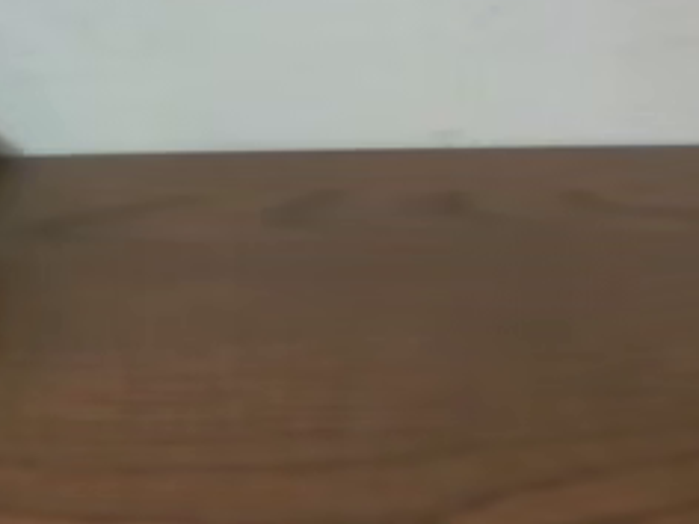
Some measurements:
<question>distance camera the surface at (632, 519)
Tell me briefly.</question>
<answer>In this image, the depth of the surface at (632, 519) is roughly 34.0 cm.</answer>
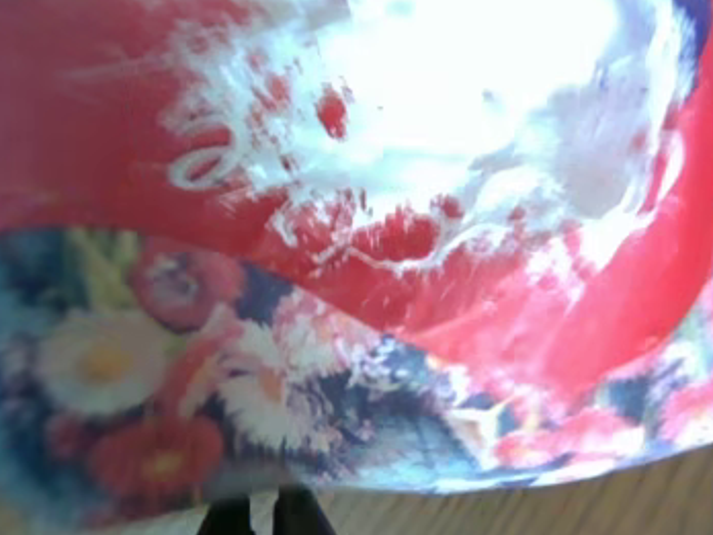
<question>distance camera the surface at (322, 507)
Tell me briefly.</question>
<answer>In this image, the depth of the surface at (322, 507) is roughly 15.2 cm.</answer>
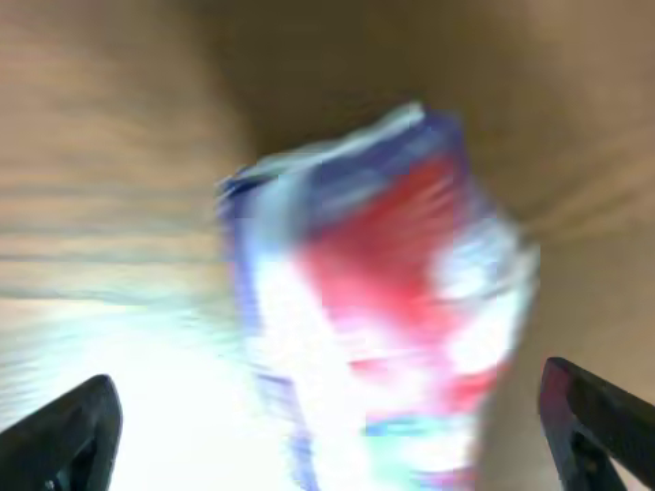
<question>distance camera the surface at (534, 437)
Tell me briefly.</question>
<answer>In this image, the depth of the surface at (534, 437) is roughly 30.5 cm.</answer>
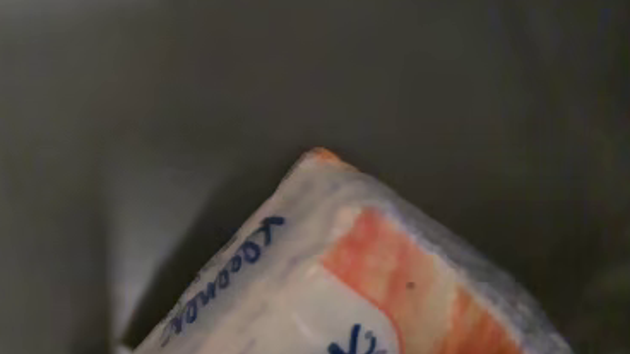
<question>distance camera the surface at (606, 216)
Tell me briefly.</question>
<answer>In this image, the depth of the surface at (606, 216) is roughly 10.9 cm.</answer>
